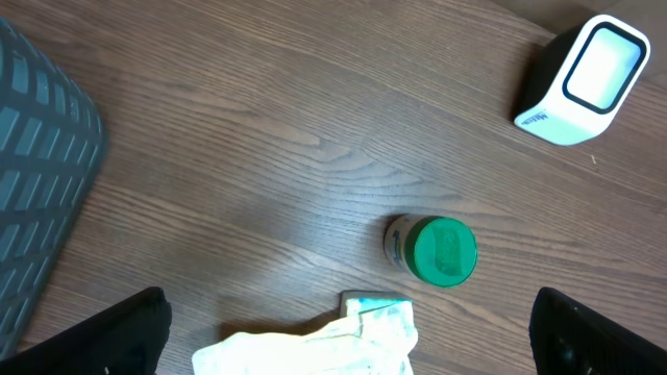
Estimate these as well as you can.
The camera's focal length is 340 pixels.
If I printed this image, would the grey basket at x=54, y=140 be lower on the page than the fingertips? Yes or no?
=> No
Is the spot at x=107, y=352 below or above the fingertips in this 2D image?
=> Below
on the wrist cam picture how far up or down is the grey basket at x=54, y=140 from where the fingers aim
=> 0.1 cm up
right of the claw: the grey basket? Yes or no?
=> No
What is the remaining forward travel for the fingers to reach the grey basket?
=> 14.9 cm
